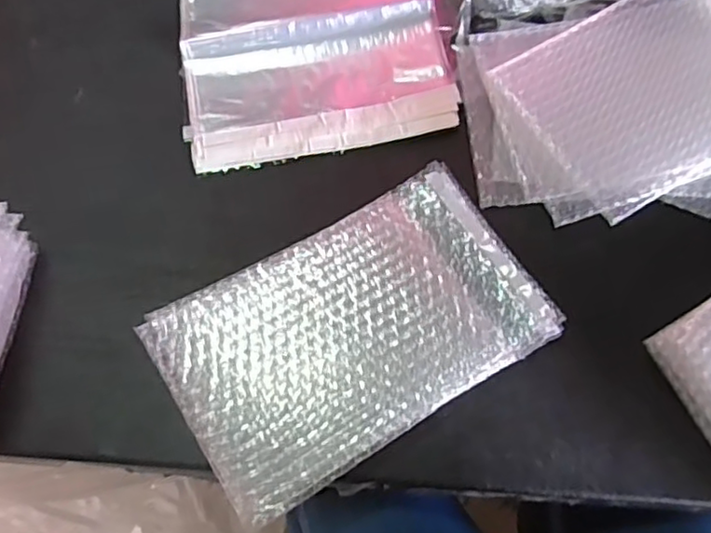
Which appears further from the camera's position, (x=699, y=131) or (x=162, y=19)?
(x=162, y=19)

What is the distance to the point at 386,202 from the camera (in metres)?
0.592

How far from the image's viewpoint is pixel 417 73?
66.9cm

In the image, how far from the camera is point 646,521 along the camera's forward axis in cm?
55.3

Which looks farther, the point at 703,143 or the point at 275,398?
the point at 703,143

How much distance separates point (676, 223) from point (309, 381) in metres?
0.370

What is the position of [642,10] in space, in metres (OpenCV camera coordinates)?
(0.287, -0.256, 0.646)

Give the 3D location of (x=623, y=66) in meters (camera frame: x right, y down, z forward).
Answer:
(0.259, -0.193, 0.622)

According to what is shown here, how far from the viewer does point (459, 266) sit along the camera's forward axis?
569 millimetres

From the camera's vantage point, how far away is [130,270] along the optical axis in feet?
1.871

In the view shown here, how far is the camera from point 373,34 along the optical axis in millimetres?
684

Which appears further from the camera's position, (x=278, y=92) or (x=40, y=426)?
(x=278, y=92)

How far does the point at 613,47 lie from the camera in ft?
2.068

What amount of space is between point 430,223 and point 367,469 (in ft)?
0.726

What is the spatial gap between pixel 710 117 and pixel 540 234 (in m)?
0.192

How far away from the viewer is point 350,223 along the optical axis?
1.915ft

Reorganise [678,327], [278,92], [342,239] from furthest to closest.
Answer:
1. [278,92]
2. [342,239]
3. [678,327]

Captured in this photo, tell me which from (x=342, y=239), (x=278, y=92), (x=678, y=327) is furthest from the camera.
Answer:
(x=278, y=92)

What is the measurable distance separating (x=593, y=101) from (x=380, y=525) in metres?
0.432

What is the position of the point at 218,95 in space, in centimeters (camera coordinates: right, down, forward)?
(-13.9, -17.4, 66.1)

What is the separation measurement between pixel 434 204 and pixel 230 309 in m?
0.206

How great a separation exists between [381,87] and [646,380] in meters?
0.377

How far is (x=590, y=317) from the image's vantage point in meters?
0.577
